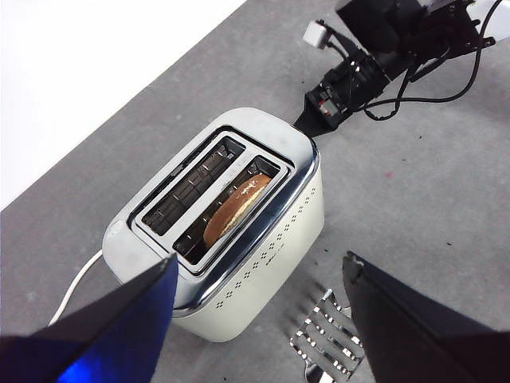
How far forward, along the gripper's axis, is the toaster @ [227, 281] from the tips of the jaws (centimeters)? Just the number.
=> 18.3
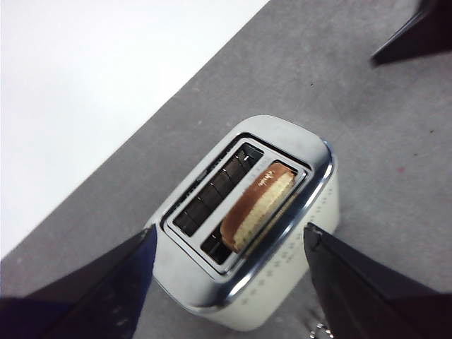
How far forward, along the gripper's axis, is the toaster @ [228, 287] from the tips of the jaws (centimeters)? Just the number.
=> 15.0
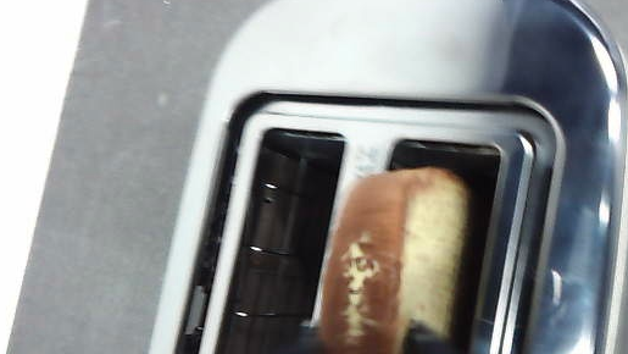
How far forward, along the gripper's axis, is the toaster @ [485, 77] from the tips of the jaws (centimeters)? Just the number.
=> 5.8
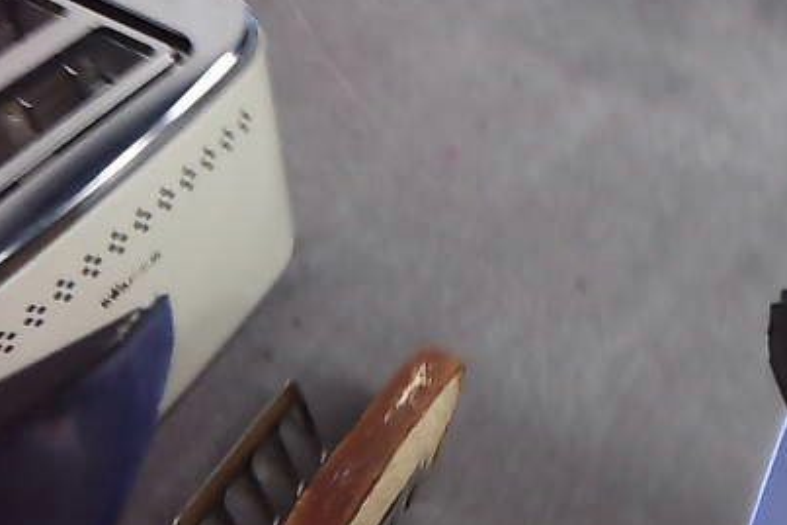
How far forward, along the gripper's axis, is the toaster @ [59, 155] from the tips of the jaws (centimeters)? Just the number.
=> 19.9
